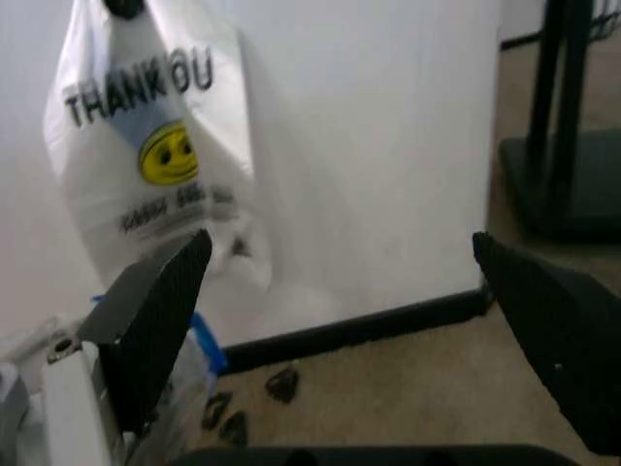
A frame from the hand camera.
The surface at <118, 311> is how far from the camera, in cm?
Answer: I'd say 7.7 cm.
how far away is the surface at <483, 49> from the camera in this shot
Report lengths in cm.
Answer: Roughly 45.8 cm.
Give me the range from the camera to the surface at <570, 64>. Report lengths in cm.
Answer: 71.7 cm from the camera.
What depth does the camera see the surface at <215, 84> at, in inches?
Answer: Looks like 16.3 in.
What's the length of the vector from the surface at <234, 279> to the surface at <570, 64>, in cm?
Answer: Straight line: 83.1 cm.
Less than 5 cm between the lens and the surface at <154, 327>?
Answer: no
